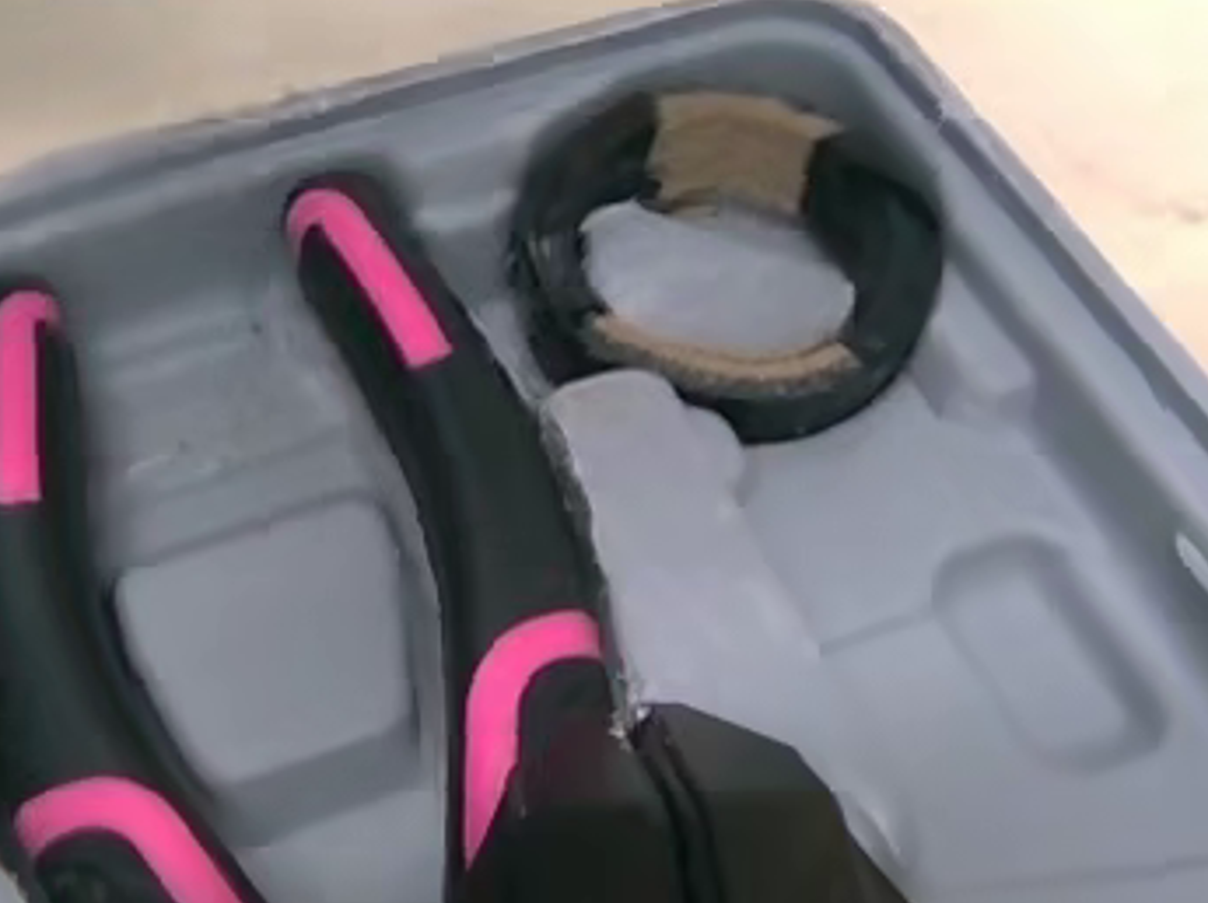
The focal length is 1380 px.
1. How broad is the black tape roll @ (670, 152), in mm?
45 millimeters.
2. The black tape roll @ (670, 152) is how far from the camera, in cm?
16 centimeters.
